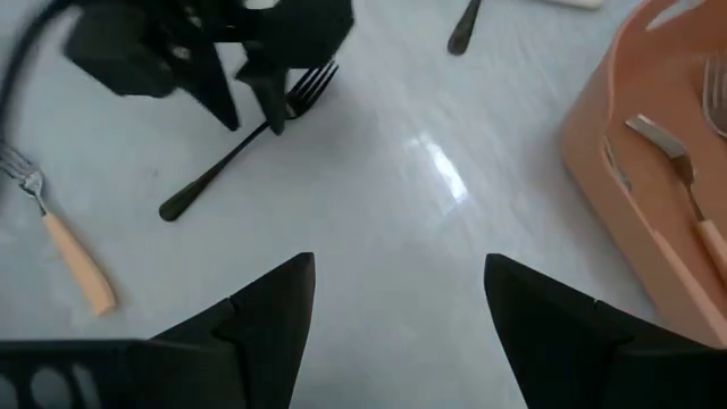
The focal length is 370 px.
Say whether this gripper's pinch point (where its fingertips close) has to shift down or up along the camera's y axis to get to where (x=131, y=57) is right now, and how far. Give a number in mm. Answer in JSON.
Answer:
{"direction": "up", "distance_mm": 86}

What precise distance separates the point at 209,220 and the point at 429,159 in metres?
0.194

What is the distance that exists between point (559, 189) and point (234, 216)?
0.259 m

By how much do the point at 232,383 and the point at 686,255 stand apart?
31.4cm

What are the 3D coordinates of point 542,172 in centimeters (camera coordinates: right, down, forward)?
(13.3, -2.6, 28.0)

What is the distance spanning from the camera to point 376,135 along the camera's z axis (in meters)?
0.311

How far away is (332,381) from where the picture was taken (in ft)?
0.886

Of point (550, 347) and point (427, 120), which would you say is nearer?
point (550, 347)

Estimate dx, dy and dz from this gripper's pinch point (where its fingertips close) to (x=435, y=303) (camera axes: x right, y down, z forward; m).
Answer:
(0.038, 0.052, 0.158)

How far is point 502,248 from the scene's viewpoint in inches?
10.51

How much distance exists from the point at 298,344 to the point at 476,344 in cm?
20.4

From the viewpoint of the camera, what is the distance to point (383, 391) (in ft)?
0.865

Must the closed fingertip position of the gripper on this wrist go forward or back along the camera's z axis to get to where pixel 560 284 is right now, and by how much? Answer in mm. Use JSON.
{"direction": "back", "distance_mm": 26}

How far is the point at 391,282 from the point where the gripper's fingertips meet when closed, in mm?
170

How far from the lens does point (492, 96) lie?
308 mm

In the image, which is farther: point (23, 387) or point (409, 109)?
point (409, 109)

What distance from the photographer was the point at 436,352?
0.262 meters

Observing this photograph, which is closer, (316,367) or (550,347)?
(550,347)

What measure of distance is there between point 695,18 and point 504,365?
0.871ft

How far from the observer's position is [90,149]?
0.352m

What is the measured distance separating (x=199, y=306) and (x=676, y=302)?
34.0cm

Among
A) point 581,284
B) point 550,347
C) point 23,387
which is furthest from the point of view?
point 581,284

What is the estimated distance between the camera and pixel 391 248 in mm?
279

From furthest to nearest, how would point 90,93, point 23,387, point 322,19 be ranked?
point 90,93 → point 322,19 → point 23,387

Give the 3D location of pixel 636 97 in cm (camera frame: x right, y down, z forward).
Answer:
(20.6, -8.4, 28.0)

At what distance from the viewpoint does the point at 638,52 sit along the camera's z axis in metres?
0.249

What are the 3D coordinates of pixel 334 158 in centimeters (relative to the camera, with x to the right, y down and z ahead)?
(-2.8, -4.0, 31.0)
